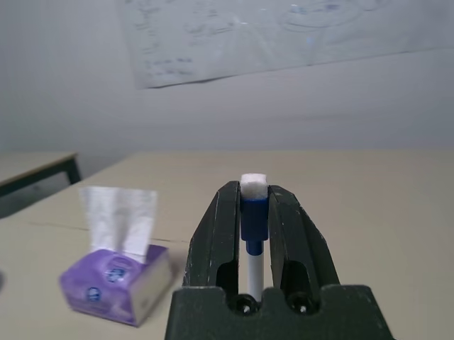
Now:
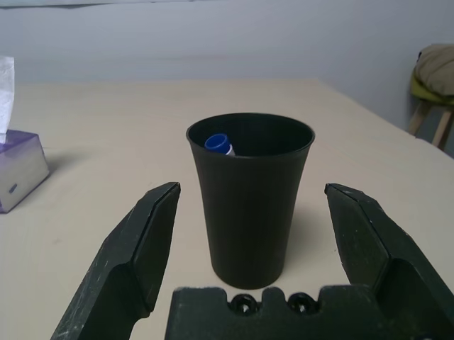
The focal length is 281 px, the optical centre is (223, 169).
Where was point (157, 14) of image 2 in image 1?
[276, 81]
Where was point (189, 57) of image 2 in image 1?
[306, 118]
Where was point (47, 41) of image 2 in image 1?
[183, 110]
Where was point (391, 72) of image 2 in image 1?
out of view
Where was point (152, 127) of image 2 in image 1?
hidden
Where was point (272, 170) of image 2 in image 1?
out of view
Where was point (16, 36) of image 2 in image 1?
[162, 108]
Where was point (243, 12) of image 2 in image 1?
[367, 70]
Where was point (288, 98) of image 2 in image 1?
[423, 183]
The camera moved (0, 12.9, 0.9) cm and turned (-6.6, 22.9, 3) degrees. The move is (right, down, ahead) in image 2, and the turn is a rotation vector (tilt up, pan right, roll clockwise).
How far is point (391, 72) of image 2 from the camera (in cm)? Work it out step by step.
Same point in image 1: out of view, so can't triangulate
Estimated depth ≈ 142.8 cm
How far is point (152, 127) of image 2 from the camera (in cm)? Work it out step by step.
Same point in image 1: hidden, so can't triangulate
Estimated depth ≈ 55.9 cm
